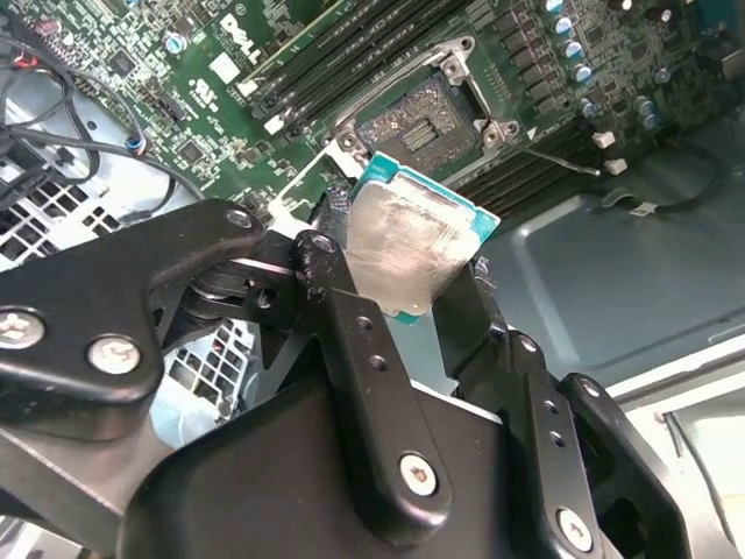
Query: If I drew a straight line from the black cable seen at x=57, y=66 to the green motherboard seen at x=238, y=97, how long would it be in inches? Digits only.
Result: 3.8
